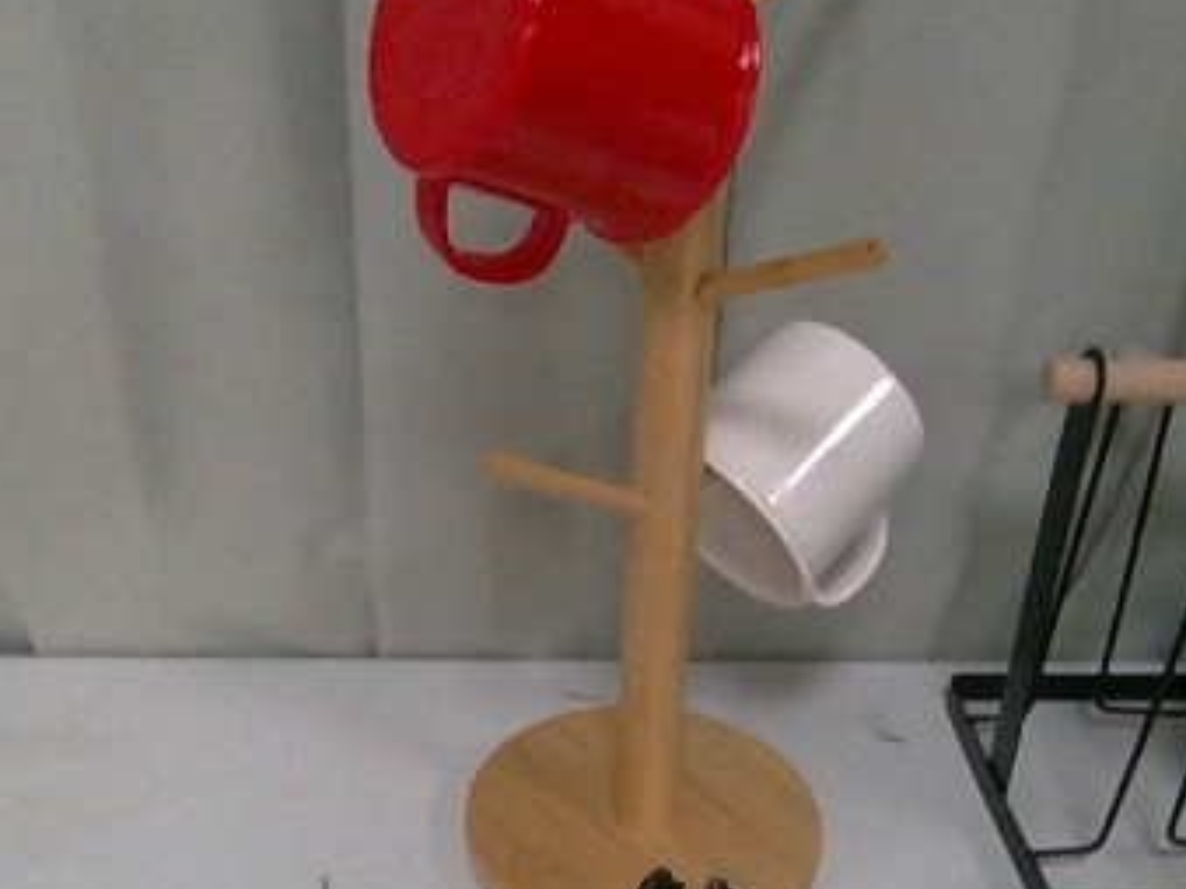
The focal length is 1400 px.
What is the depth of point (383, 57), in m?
0.329
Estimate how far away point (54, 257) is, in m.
0.458
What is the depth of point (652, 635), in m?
0.441
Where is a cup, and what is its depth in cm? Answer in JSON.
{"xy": [568, 64], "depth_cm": 30.1}
